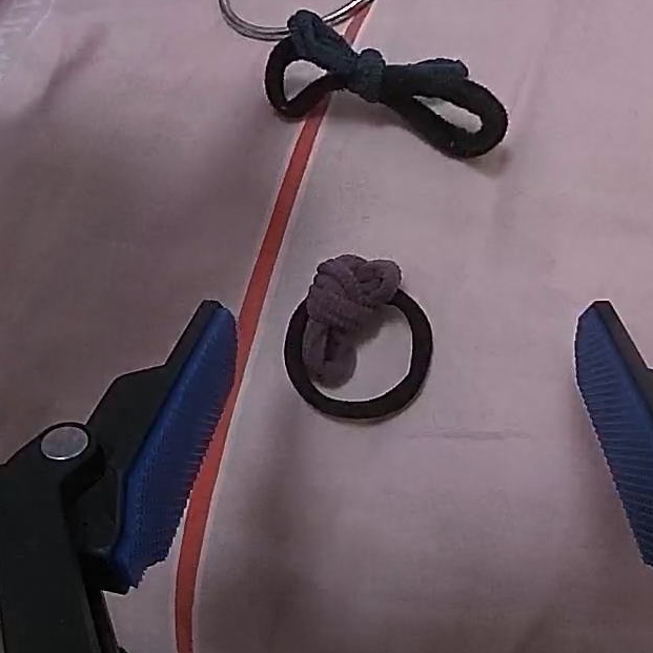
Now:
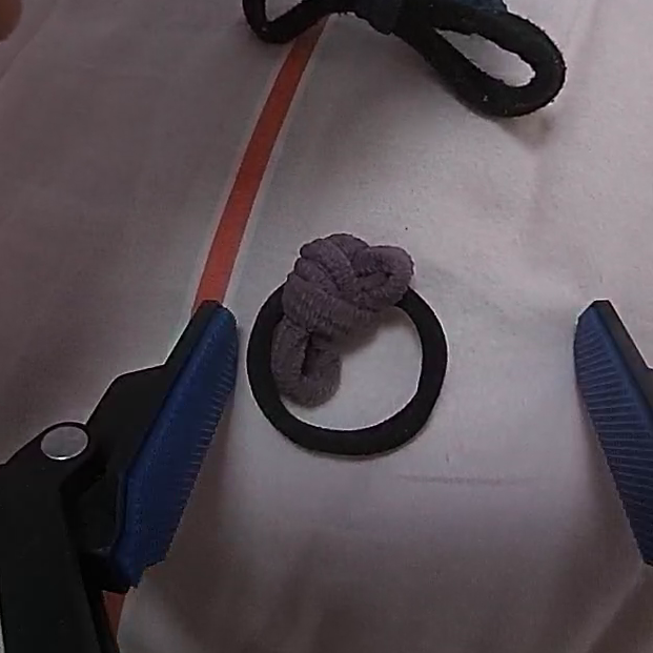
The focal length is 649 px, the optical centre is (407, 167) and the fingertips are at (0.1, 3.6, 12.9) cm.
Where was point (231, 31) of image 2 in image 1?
[259, 108]
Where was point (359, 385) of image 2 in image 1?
[369, 366]
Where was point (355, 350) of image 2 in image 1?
[365, 340]
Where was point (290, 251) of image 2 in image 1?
[311, 269]
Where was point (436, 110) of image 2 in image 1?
[417, 156]
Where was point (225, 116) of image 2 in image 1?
[259, 175]
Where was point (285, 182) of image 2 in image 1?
[307, 220]
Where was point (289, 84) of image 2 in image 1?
[306, 146]
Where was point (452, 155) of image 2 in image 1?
[430, 187]
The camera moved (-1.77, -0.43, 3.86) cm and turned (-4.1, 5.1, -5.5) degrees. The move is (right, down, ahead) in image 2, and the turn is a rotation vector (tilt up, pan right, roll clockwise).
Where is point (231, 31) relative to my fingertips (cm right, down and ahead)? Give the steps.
Match in image 1: (259, 108)
Lens distortion: too large to triangulate
Estimated depth ≈ 15.0 cm
Right of the camera ≈ -4.2 cm
Down from the camera ≈ -3.3 cm
From the fingertips = (right, down, depth) − fingertips = (-4.2, -3.3, 15.0) − (0.1, 3.6, 12.9) = (-4.3, -6.9, 2.1) cm
If I closed now, would that point be between the fingertips? no
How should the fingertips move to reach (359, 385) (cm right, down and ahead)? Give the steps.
Match in image 1: (369, 366)
Lens distortion: small
Corrected for the turn = (369, 366) rotated by (4.1, -5.1, 5.5) degrees = (295, 311)
Disparity in y = 311 − 385 = -74 px
Pixels from centre = 311 − 167 = 144 px
Depth = (focal length × move down − pixels from centre × move ahead) / disparity = (649 × (-0.43) − 144 × 3.86) / (-74) = (-279.07 − 555.84) / (-74) = -834.91 / (-74) = 11.3 cm
Right of the camera ≈ -0.9 cm
Down from the camera ≈ 4.0 cm
From the fingertips = (right, down, depth) − fingertips = (-0.9, 4.0, 11.3) − (0.1, 3.6, 12.9) = (-1.0, 0.4, -1.6) cm
If I closed now, would that point be between the fingertips? yes
